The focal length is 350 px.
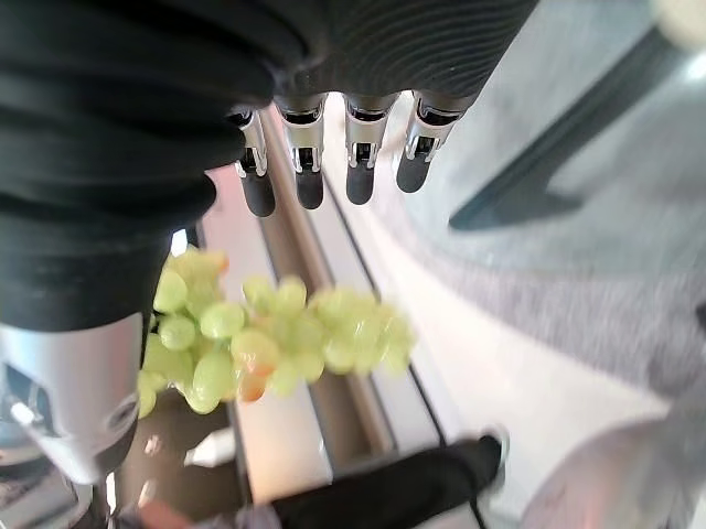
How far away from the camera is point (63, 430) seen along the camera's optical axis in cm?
6.3

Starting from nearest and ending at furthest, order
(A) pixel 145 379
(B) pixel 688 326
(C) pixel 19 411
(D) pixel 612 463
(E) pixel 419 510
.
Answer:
(C) pixel 19 411 → (A) pixel 145 379 → (D) pixel 612 463 → (B) pixel 688 326 → (E) pixel 419 510

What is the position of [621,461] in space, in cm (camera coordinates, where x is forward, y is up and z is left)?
(19.1, -9.6, -15.4)

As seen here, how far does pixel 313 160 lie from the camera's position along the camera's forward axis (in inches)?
5.72

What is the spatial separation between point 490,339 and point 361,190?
1.16 m

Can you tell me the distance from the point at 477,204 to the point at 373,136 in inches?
22.68

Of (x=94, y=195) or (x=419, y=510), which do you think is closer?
(x=94, y=195)

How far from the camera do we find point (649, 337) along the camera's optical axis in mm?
780

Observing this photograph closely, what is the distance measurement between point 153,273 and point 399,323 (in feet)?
0.48

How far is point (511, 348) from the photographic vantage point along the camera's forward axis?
111.5cm

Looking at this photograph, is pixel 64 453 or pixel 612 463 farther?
pixel 612 463

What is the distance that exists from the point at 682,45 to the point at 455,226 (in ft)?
1.31

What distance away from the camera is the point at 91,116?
4.2 centimetres

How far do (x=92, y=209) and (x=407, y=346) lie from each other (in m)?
0.17

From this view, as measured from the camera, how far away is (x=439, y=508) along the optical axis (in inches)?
36.14

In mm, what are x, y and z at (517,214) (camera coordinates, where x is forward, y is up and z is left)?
(616, 120, -316)

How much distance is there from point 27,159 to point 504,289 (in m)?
1.18

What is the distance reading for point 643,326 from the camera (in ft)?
2.58

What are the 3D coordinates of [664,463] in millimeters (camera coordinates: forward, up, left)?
(193, -99, -180)

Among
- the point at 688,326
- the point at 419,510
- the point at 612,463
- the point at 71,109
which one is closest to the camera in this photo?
the point at 71,109

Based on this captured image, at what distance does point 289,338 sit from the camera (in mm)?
154

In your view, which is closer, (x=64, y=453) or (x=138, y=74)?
(x=138, y=74)

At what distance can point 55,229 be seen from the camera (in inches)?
1.81
